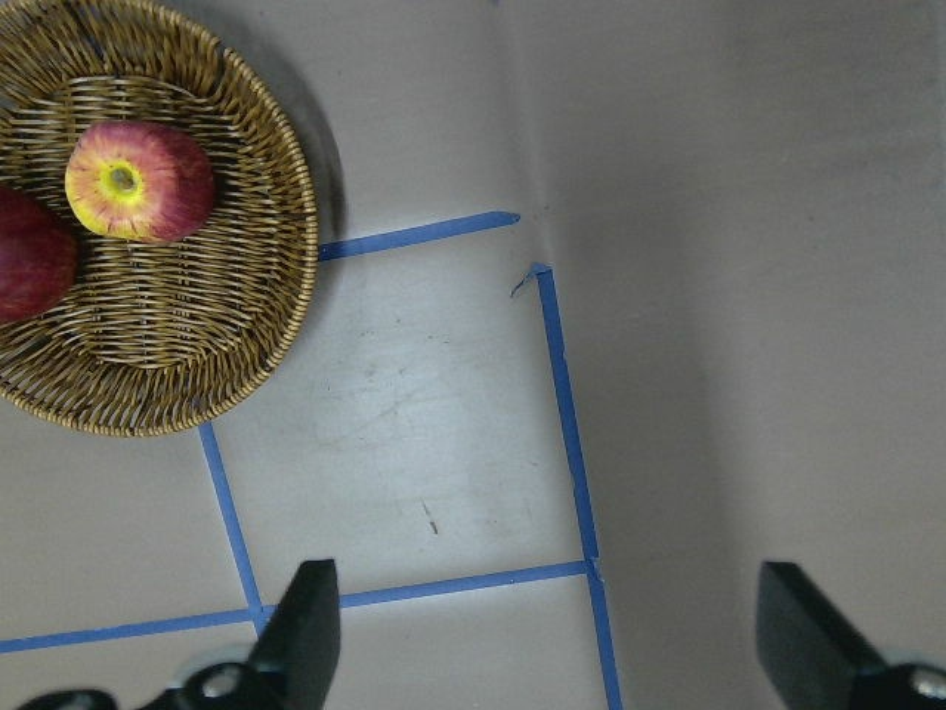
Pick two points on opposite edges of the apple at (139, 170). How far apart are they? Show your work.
True span ≈ 6.0 cm
Edge pixels: (139, 122), (139, 240)
Span in the image = 240 − 122 = 118 px
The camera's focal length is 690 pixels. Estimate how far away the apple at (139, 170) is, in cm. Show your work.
Distance from the camera = focal length × true span / span in the image = 690 × 6.0 / 118 = 35.1 cm
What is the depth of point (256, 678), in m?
0.100
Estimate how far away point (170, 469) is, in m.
0.470
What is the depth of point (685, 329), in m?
0.429
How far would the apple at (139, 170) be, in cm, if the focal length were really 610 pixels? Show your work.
Distance from the camera = focal length × true span / span in the image = 610 × 6.0 / 118 = 31.0 cm
